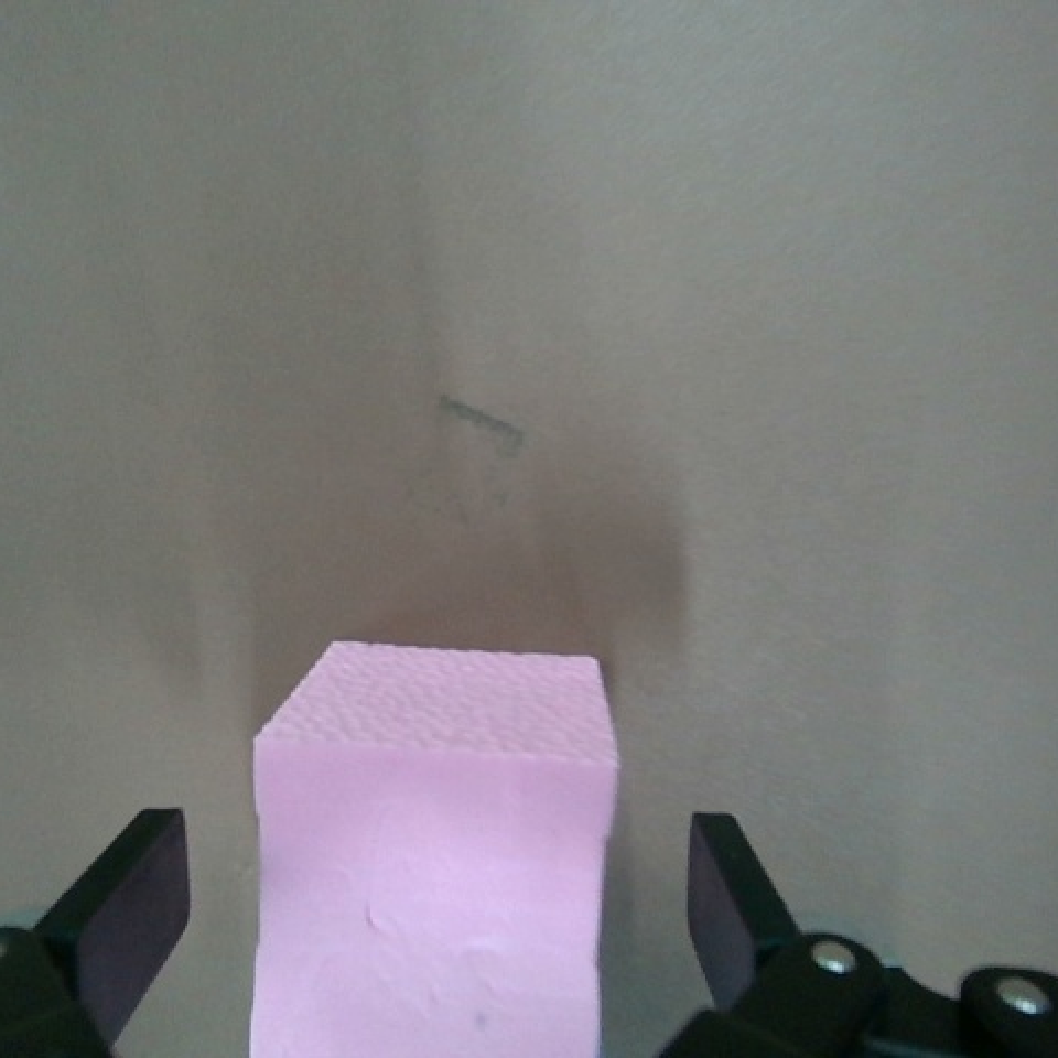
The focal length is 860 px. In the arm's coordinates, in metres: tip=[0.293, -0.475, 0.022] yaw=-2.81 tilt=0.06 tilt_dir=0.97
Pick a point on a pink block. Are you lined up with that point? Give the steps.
Pink block: pixel (437, 783)
Spot straight below the gripper: (438, 861)
Offset right in the image ≈ 0.003 m
Offset up in the image ≈ 0.027 m
Image right, in the arm's axes = (cos(yaw), sin(yaw)) = (cos(-2.81), sin(-2.81)) = (-0.946, -0.326)
Image up, in the arm's axes = (-sin(yaw), cos(yaw)) = (0.326, -0.946)
Move = offset right × image right + offset up × image up = 0.003 × (-0.946, -0.326) + 0.027 × (0.326, -0.946) = (0.006, -0.027) m
Target = tip + move = (0.293, -0.475) + (0.006, -0.027) = (0.299, -0.502) m
Length of the move = √(0.006² + (-0.027)²) = 0.028 m
Lined up (within 0.02 m)? 0.028 ≥ 0.02, so no
